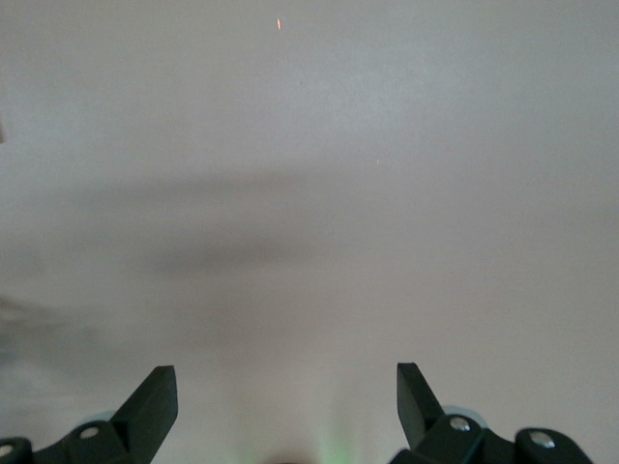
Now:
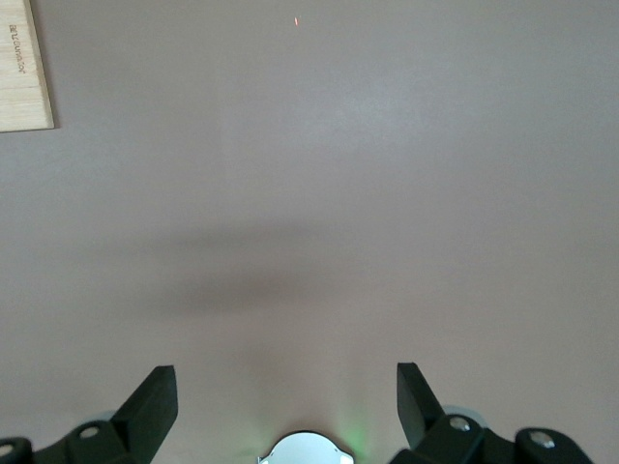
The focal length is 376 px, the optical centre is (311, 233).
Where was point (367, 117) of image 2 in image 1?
[358, 138]
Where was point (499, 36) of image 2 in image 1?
[513, 48]
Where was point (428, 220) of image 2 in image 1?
[424, 252]
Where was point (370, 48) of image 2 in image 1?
[364, 59]
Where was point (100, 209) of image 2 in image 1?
[55, 235]
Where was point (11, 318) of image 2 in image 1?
out of view
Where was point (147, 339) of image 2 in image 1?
[115, 372]
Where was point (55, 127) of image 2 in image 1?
out of view
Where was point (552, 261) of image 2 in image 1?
[555, 296]
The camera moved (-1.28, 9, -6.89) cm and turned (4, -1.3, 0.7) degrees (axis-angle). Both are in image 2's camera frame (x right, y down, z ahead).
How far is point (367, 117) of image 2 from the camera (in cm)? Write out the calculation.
In image 1: (358, 138)
Lens distortion: small
Corrected for the turn = (358, 138) rotated by (-4, 1.3, -0.7) degrees = (365, 165)
Shift in y = 165 − 117 = 48 px
Pixels from centre = 165 − 233 = -68 px
Depth = (focal length × move down − pixels from centre × move ahead) / shift = (376 × 9 − (-68) × (-6.89)) / 48 = (3384 − 468.52) / 48 = 2915.48 / 48 = 60.7 cm
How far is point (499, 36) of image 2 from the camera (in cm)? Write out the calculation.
In image 1: (513, 48)
Lens distortion: small
Corrected for the turn = (513, 48) rotated by (-4, 1.3, -0.7) degrees = (515, 75)
Shift in y = 75 − 36 = 39 px
Pixels from centre = 75 − 233 = -158 px
Depth = (focal length × move down − pixels from centre × move ahead) / shift = (376 × 9 − (-158) × (-6.89)) / 39 = (3384 − 1088.62) / 39 = 2295.38 / 39 = 58.9 cm
